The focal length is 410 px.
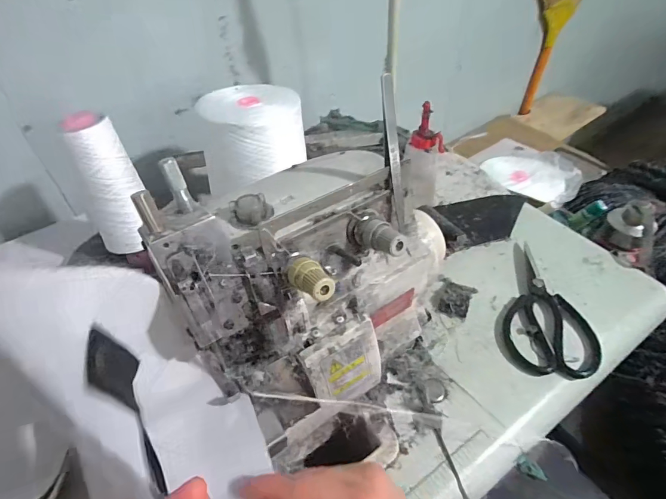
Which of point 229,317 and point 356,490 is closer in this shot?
point 356,490

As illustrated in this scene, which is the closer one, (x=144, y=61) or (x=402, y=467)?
(x=402, y=467)

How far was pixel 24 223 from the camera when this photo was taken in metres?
0.633

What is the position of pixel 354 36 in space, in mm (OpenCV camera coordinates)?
(41, -408, 775)

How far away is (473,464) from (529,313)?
7.34 inches

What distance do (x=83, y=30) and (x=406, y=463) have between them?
0.660m

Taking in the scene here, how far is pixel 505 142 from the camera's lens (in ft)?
3.831

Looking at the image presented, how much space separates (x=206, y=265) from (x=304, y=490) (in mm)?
151

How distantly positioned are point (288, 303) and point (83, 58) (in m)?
0.511

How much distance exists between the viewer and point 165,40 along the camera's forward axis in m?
0.605

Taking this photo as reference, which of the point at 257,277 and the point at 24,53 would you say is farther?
the point at 24,53

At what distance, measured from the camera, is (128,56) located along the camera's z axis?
23.28 inches

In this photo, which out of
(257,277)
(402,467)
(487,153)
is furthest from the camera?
(487,153)

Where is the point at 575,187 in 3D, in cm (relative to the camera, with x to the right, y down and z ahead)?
(43.3, -11.2, 72.6)

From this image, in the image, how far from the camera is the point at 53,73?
0.560 m

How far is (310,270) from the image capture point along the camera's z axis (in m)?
0.271

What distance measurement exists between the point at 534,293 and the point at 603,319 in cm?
8.0

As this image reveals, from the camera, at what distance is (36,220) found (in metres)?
0.644

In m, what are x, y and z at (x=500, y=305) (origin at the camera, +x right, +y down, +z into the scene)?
(0.200, 0.067, 0.486)

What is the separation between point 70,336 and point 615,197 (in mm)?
862

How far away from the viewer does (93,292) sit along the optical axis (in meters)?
0.203

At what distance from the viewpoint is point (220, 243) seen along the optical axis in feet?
0.887

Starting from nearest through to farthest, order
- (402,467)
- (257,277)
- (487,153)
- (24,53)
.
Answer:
(257,277) < (402,467) < (24,53) < (487,153)
